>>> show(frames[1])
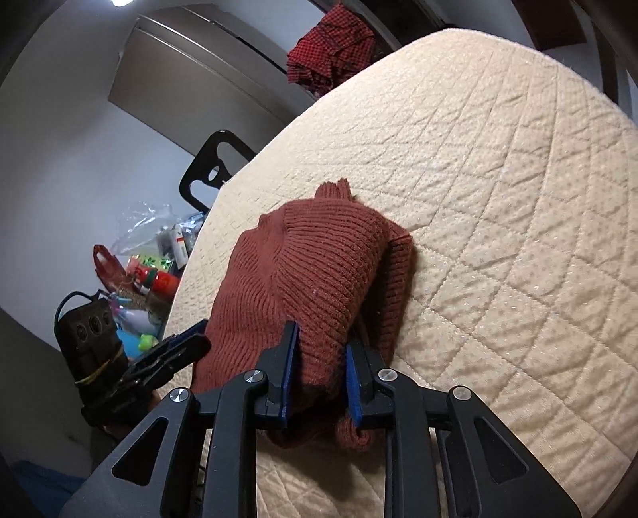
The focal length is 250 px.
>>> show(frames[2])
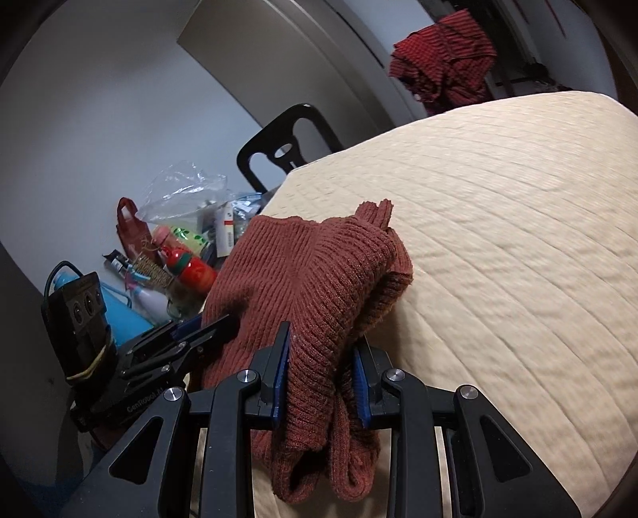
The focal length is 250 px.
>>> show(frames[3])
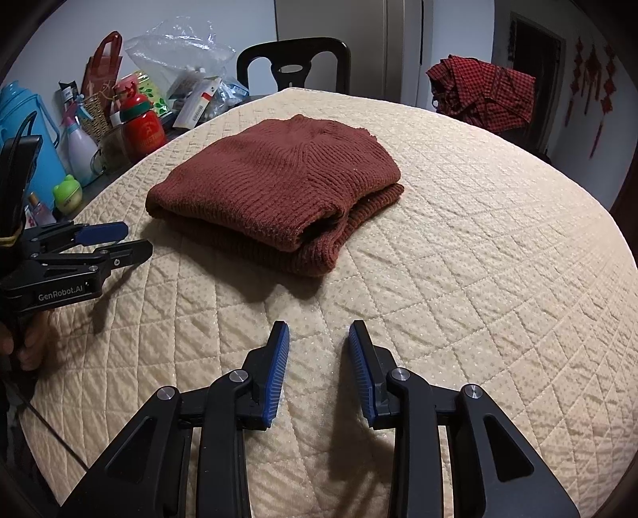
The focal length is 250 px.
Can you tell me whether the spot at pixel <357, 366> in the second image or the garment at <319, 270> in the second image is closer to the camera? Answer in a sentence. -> Checking the spot at pixel <357, 366> in the second image against the garment at <319, 270> in the second image, the one with less depth is the spot at pixel <357, 366> in the second image.
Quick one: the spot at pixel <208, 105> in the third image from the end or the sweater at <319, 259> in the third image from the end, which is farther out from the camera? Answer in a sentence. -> When the sweater at <319, 259> in the third image from the end and the spot at pixel <208, 105> in the third image from the end are compared by camera distance, the farther is the spot at pixel <208, 105> in the third image from the end.
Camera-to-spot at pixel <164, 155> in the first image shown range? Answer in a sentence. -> The spot at pixel <164, 155> in the first image shown sits 108.3cm from the camera.
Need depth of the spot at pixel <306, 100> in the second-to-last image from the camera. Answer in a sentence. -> Seen from the camera, the spot at pixel <306, 100> in the second-to-last image lies at a depth of 92.4cm.
